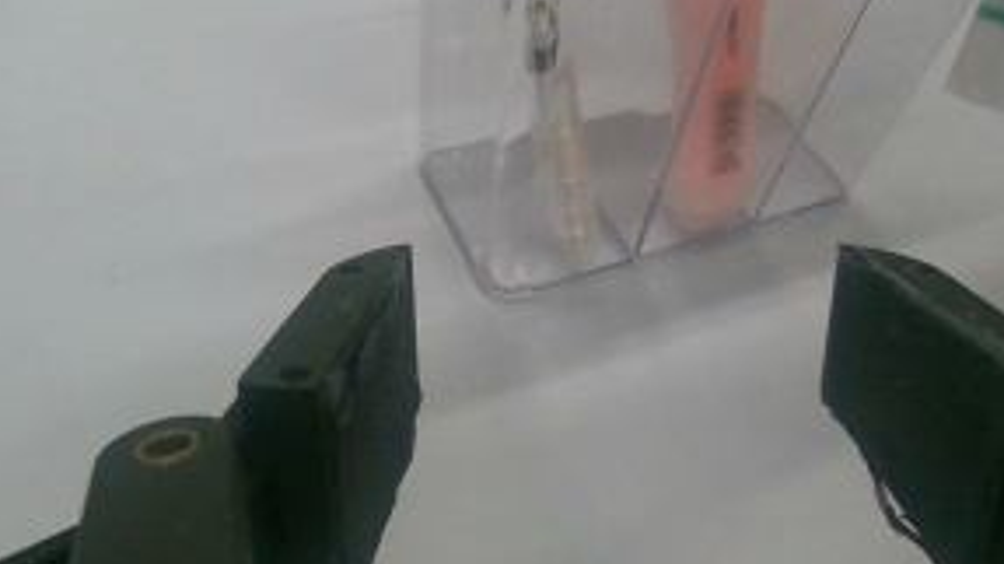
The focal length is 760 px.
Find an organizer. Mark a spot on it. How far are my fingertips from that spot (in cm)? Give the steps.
Where the fingertips would meet: at (613, 304), depth ≈ 11.2 cm
Organizer: at (683, 40), depth ≈ 15.0 cm
Forward = object depth − fingertip depth = 15.0 − 11.2 = 3.8 cm
Right of the fingertips ≈ 1.7 cm
Down from the fingertips ≈ -5.2 cm
Straight-line distance = √(forward² + right² + down²) = √(3.8² + 1.7² + (-5.2)²) = 6.7 cm
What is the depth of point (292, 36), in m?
0.257
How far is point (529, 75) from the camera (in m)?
0.143
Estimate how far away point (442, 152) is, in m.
0.205
